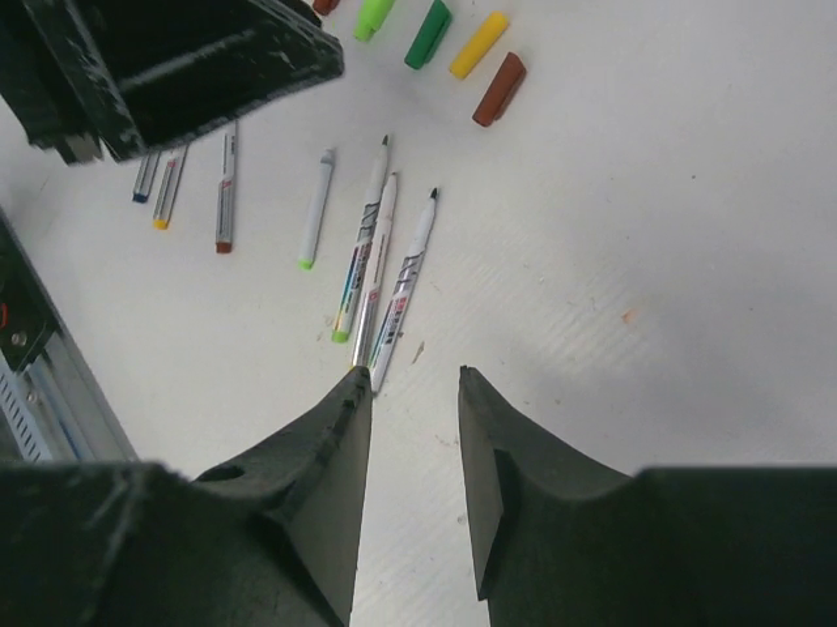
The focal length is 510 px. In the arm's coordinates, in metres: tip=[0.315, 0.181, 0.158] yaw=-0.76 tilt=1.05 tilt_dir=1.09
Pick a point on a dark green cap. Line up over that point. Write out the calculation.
Dark green cap: pixel (432, 33)
Going straight down, the gripper lands at: (527, 375)
Offset right in the picture ≈ -0.053 m
Offset up in the picture ≈ 0.210 m
Picture right, in the arm's axes = (cos(yaw), sin(yaw)) = (cos(-0.76), sin(-0.76)) = (0.725, -0.689)
Picture up, in the arm's axes = (-sin(yaw), cos(yaw)) = (0.689, 0.725)
Move = offset right · picture right + offset up · picture up = -0.053 · (0.725, -0.689) + 0.210 · (0.689, 0.725) = (0.106, 0.189) m
Goal = tip + move = (0.315, 0.181) + (0.106, 0.189) = (0.421, 0.370) m
Length of the move = √(0.106² + 0.189²) = 0.217 m
Lined up before moving (within 0.02 m)? 0.217 ≥ 0.02, so no
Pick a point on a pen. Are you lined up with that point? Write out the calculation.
Pen: pixel (385, 345)
Going straight down, the gripper lands at: (527, 375)
Offset right in the picture ≈ -0.087 m
Offset up in the picture ≈ 0.017 m
Picture right, in the arm's axes = (cos(yaw), sin(yaw)) = (cos(-0.76), sin(-0.76)) = (0.725, -0.689)
Picture up, in the arm's axes = (-sin(yaw), cos(yaw)) = (0.689, 0.725)
Move = offset right · picture right + offset up · picture up = -0.087 · (0.725, -0.689) + 0.017 · (0.689, 0.725) = (-0.051, 0.072) m
Goal = tip + move = (0.315, 0.181) + (-0.051, 0.072) = (0.264, 0.253) m
Length of the move = √((-0.051)² + 0.072²) = 0.088 m
Lined up (within 0.02 m)? 0.088 ≥ 0.02, so no
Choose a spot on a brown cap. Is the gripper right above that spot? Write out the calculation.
Brown cap: pixel (510, 77)
Going straight down, the gripper lands at: (527, 375)
Offset right in the picture ≈ -0.004 m
Offset up in the picture ≈ 0.168 m
Picture right, in the arm's axes = (cos(yaw), sin(yaw)) = (cos(-0.76), sin(-0.76)) = (0.725, -0.689)
Picture up, in the arm's axes = (-sin(yaw), cos(yaw)) = (0.689, 0.725)
Move = offset right · picture right + offset up · picture up = -0.004 · (0.725, -0.689) + 0.168 · (0.689, 0.725) = (0.113, 0.125) m
Goal = tip + move = (0.315, 0.181) + (0.113, 0.125) = (0.428, 0.306) m
Length of the move = √(0.113² + 0.125²) = 0.169 m
Lined up (within 0.02 m)? 0.169 ≥ 0.02, so no
